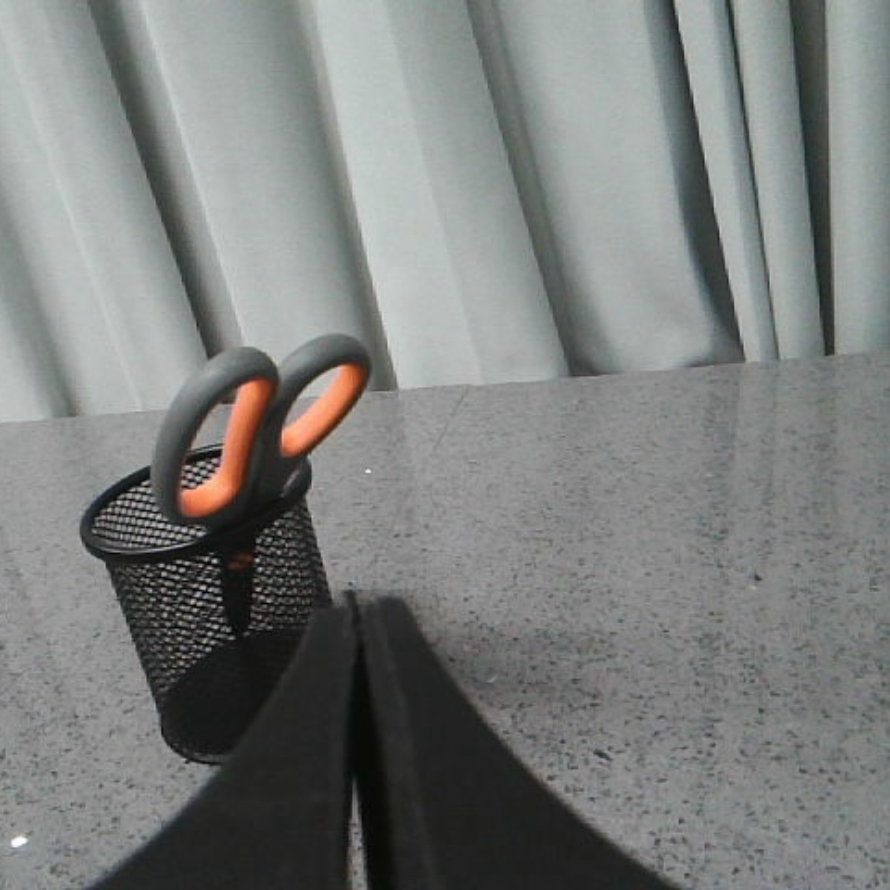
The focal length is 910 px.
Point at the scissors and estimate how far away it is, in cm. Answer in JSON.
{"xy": [266, 449], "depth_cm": 29.6}
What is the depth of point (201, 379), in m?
0.260
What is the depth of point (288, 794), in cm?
7.2
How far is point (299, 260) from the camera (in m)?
0.686
